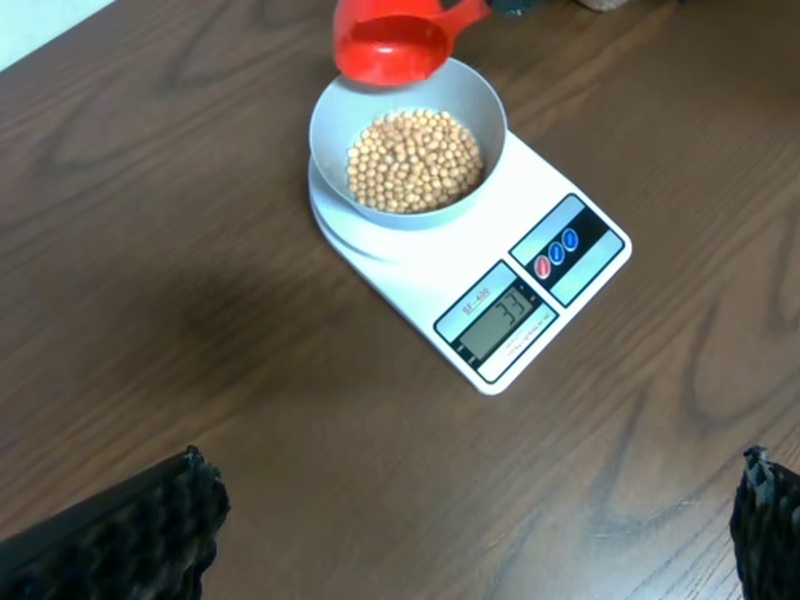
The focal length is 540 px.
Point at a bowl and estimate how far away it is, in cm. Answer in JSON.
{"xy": [457, 92], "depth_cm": 35.9}
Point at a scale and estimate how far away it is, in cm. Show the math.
Position in the image: (487, 277)
Edge pixels: (385, 297), (529, 149)
Apparent size = sqrt((529 - 385)^2 + (297 - 149)^2) = 206 px
True size ≈ 15.1 cm
Depth = focal length * true size / apparent size = 540 * 15.1 / 206 = 39.6 cm
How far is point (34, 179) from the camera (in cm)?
40.0
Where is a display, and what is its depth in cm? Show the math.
Position in the image: (499, 322)
Edge pixels: (470, 349), (524, 295)
Apparent size = sqrt((524 - 470)^2 + (349 - 295)^2) = 76 px
True size ≈ 5.2 cm
Depth = focal length * true size / apparent size = 540 * 5.2 / 76 = 36.9 cm
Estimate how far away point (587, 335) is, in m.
0.378
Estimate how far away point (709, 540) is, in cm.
33.8
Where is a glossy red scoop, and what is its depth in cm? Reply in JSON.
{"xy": [395, 34], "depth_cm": 29.1}
